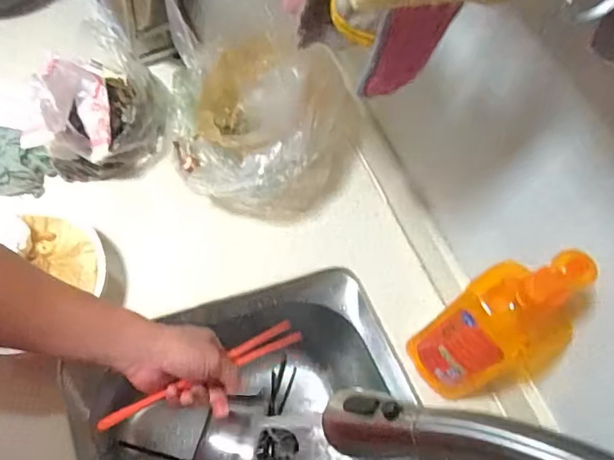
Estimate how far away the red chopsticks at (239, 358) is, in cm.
53.8
